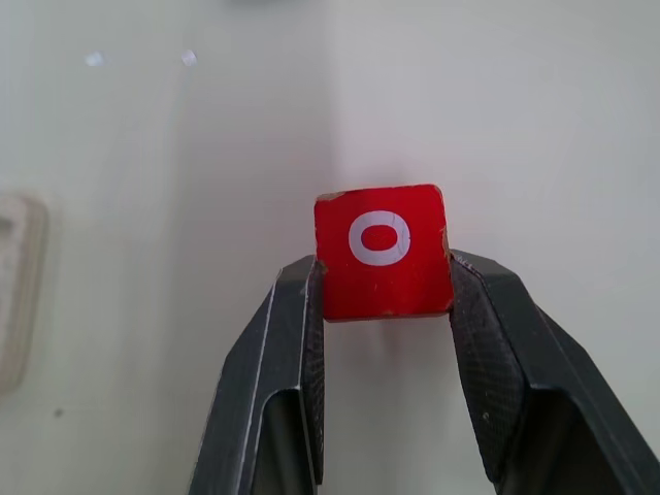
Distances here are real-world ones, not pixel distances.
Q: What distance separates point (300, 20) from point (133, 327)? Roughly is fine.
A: 0.11m
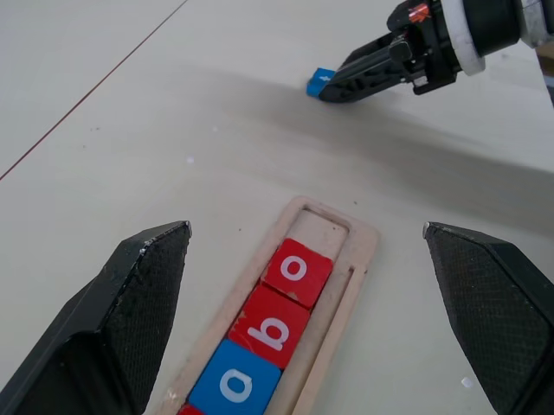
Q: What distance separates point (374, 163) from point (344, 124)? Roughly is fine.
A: 0.04m
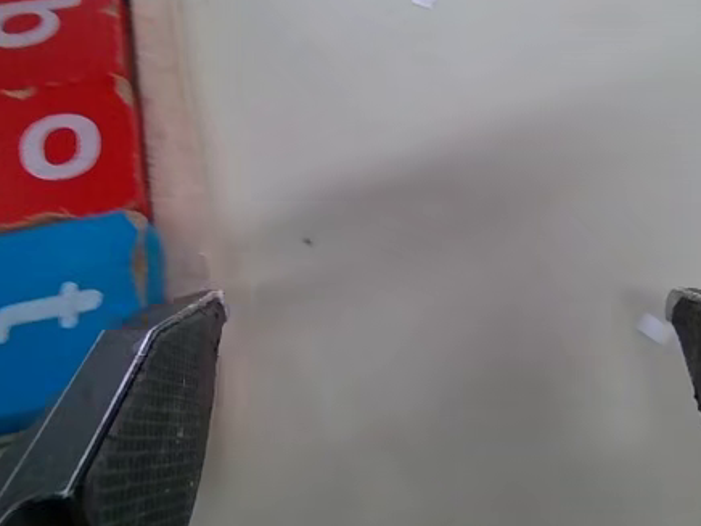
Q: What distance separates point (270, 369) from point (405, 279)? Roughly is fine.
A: 0.03m
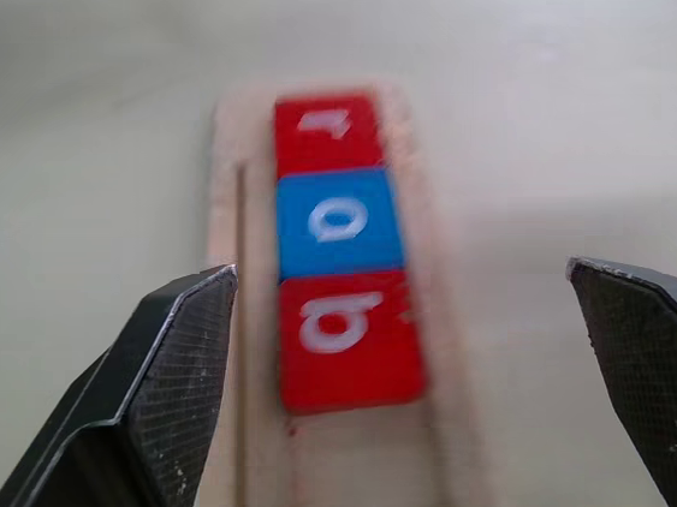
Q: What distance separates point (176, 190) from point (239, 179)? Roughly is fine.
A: 0.02m
